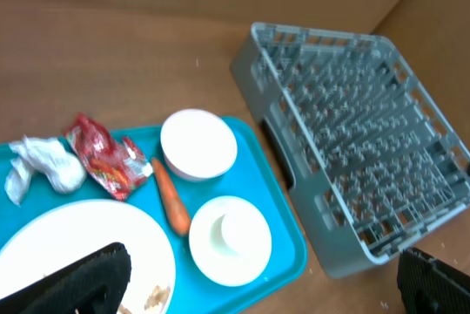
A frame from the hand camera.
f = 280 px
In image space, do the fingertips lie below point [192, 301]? no
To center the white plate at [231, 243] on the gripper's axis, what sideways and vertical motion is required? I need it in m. 0.040 metres left / 0.173 metres down
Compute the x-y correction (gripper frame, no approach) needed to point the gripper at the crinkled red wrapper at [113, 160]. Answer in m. 0.212 metres left / 0.106 metres down
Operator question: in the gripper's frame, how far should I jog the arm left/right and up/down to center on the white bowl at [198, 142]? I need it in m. 0.109 metres left / 0.111 metres down
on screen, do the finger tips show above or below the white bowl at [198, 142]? below
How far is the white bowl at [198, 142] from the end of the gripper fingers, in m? approximately 0.392 metres
